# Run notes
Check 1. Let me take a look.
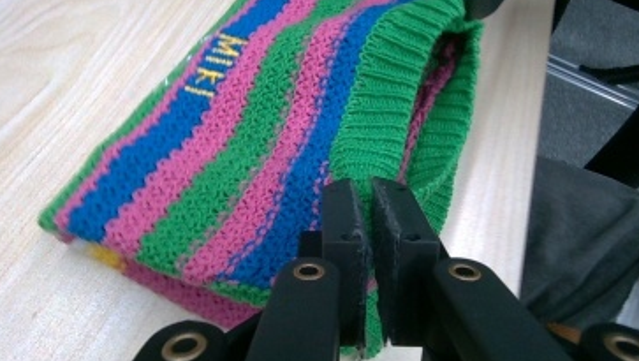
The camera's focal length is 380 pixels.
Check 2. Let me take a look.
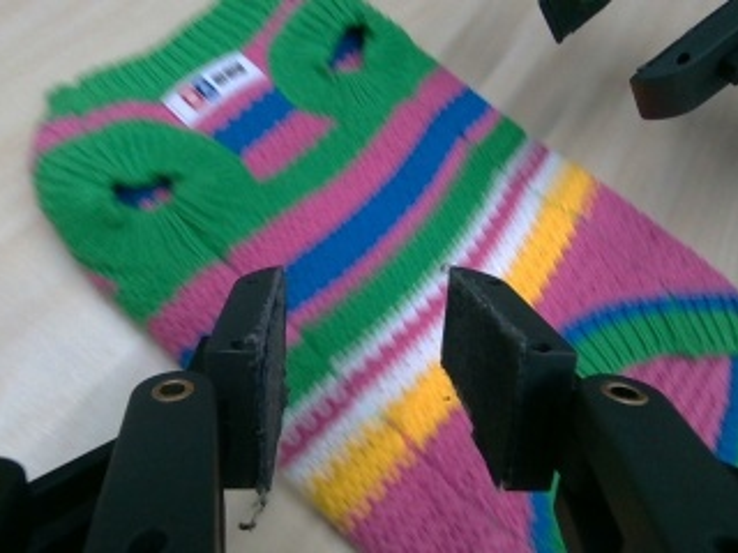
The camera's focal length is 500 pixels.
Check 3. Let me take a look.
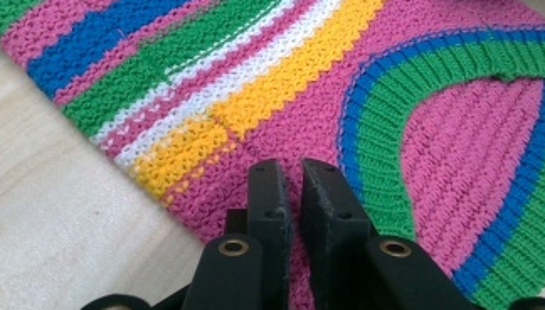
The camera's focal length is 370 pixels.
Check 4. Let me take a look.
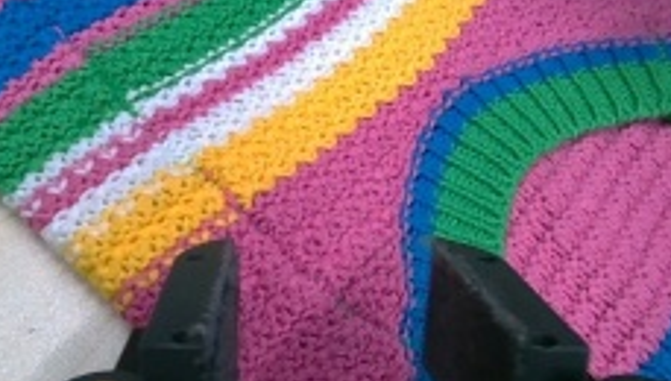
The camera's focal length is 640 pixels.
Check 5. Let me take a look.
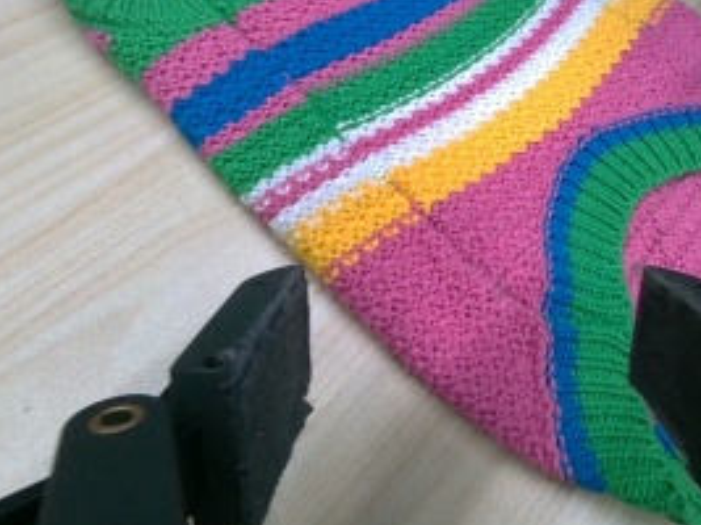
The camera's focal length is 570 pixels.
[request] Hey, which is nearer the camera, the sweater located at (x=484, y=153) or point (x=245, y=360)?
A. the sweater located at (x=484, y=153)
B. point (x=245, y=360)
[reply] B
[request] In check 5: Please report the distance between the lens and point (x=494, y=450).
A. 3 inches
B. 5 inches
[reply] B
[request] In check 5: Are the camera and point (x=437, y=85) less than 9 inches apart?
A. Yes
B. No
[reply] A
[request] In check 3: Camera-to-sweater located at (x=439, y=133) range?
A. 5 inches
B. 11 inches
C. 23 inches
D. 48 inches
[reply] A
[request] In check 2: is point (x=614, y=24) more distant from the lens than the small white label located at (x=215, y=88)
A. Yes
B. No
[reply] A
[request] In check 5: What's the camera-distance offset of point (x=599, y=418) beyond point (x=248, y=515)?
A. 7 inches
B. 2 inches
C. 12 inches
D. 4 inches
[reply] B
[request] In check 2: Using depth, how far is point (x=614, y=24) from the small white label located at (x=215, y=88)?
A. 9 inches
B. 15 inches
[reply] A
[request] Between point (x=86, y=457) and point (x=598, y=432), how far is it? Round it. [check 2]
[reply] 3 inches
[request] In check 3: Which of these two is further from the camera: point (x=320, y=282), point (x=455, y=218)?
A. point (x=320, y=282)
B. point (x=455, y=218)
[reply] B
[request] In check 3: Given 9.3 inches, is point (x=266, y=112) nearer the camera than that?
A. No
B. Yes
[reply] B
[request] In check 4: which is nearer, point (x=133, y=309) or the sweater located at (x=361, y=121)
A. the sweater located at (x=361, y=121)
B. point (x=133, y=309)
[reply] B
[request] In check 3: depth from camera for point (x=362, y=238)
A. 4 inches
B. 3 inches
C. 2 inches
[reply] B
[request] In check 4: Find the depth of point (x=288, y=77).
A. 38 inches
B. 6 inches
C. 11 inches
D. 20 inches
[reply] B
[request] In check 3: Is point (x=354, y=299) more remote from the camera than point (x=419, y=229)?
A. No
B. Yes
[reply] A
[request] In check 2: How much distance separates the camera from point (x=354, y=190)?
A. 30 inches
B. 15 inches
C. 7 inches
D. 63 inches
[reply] C
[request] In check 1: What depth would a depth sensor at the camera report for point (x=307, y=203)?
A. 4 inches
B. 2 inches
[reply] A
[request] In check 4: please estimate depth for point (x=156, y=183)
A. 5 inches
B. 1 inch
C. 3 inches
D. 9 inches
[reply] A
